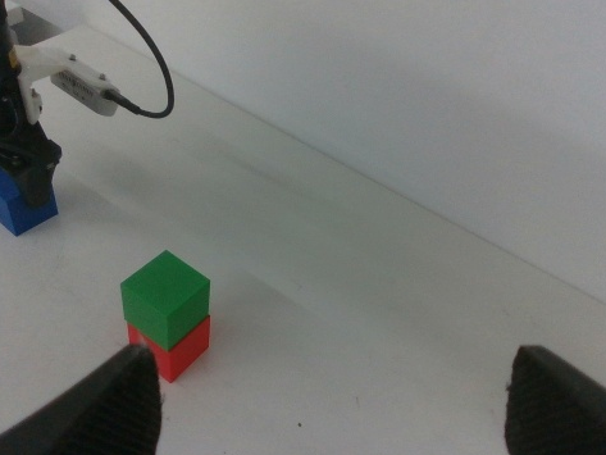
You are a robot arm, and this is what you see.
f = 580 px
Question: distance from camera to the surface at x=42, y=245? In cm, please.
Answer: 59.2 cm

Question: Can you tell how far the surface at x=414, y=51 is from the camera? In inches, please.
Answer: 25.2 in

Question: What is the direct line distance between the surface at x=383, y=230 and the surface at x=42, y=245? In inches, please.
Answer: 15.0 in

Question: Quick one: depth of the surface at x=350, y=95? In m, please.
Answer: 0.717 m

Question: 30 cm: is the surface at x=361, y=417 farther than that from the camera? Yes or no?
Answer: Yes

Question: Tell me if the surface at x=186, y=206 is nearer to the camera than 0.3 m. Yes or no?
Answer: No

